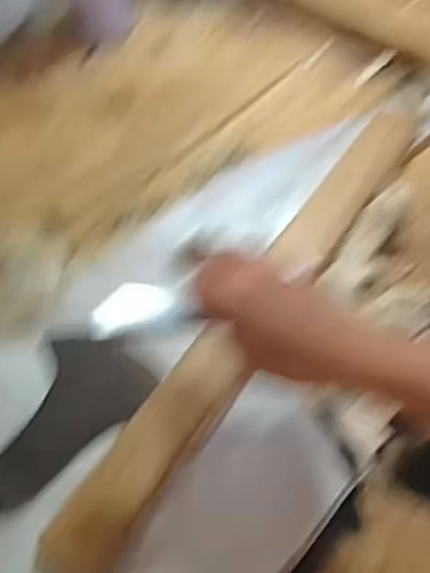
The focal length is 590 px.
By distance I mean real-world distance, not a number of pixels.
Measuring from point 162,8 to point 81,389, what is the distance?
0.463 metres

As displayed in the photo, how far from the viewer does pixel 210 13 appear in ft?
2.237

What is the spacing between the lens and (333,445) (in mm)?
396

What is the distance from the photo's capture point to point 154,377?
43.5cm

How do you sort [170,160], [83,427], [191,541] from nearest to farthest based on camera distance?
[191,541] < [83,427] < [170,160]

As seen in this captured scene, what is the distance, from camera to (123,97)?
634 millimetres

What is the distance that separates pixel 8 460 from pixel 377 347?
264 mm

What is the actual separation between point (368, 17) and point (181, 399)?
46.7 cm

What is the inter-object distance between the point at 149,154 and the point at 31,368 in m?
0.253

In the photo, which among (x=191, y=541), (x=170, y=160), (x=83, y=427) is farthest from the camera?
(x=170, y=160)

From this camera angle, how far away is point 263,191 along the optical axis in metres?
0.534

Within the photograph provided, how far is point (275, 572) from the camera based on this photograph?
0.364 meters

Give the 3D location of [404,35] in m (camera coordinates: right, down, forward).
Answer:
(0.197, -0.256, 0.627)

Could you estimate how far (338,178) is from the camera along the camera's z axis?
0.540 m

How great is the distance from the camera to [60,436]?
41.5 centimetres

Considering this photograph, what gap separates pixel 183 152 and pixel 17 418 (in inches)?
12.07

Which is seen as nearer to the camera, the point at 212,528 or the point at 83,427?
the point at 212,528

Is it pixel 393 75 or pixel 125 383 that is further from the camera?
pixel 393 75

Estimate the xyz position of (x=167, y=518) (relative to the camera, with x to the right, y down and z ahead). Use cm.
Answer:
(-3.0, 15.1, 37.2)

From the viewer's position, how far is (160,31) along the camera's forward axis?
26.60 inches

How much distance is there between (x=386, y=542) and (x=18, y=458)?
256mm

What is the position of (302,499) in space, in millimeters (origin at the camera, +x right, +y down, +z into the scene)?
(59, 145, 388)
